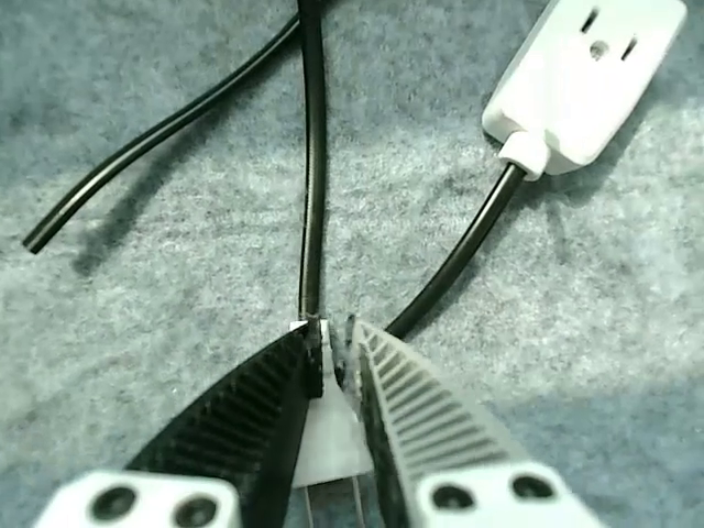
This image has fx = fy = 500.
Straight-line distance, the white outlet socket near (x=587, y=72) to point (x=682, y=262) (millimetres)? 61 mm
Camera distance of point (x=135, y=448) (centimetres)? 12.7 cm
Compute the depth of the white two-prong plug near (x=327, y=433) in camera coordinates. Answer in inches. 4.8 in
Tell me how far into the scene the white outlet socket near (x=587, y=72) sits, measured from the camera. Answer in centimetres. 11.9 cm
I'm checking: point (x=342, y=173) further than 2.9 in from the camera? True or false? true
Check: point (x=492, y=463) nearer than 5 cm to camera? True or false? false
